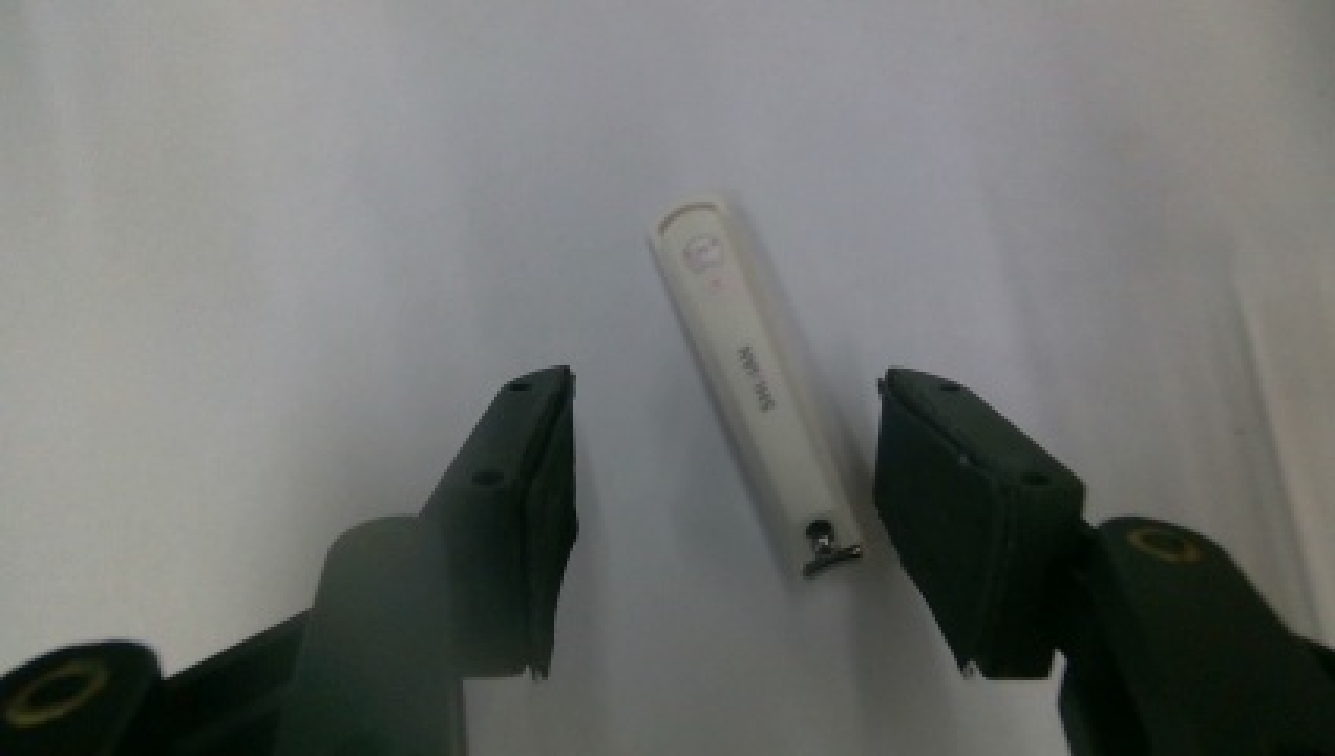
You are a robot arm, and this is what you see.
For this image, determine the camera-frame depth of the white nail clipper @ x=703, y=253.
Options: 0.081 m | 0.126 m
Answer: 0.126 m
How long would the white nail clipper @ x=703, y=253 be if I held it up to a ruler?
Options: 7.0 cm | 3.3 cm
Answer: 7.0 cm
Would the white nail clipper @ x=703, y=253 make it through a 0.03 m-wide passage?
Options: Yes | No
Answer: Yes
